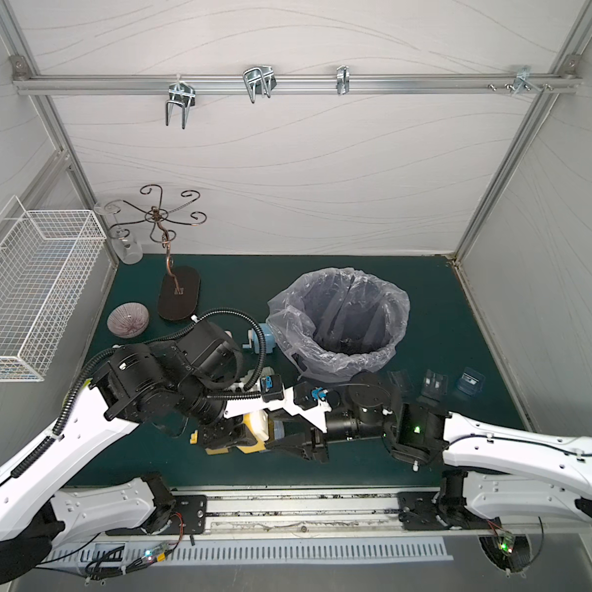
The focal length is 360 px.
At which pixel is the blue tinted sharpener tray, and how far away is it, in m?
(470, 378), 0.949 m
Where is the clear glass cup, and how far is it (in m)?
(124, 244), 0.987 m
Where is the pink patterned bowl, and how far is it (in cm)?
(127, 319), 104.7 cm
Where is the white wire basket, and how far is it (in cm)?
(5, 315), 69.7 cm
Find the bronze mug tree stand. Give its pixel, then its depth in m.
(180, 287), 1.113 m
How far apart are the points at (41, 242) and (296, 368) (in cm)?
64.1
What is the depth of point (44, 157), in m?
0.894
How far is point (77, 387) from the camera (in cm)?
40.6
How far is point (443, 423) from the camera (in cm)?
53.5
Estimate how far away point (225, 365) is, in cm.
47.9
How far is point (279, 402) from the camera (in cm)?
52.2
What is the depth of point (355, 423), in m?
0.571
